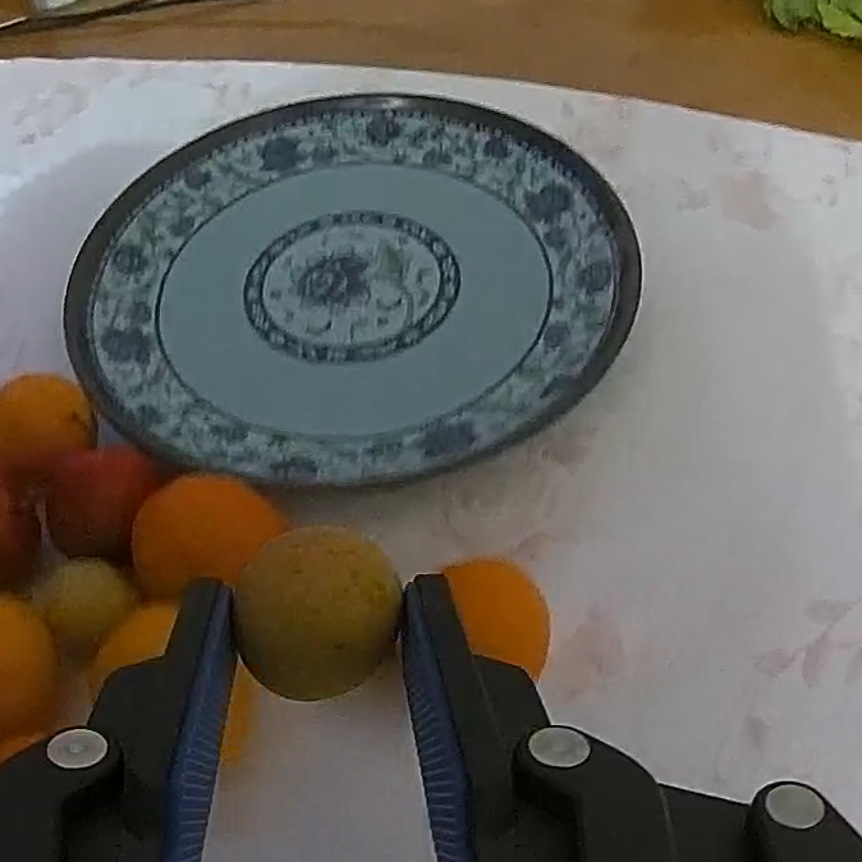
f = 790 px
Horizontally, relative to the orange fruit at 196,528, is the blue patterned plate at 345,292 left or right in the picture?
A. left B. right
B
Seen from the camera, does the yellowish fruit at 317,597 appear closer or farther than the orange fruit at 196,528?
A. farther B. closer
B
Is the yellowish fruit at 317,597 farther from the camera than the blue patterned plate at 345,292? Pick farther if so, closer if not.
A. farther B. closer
B
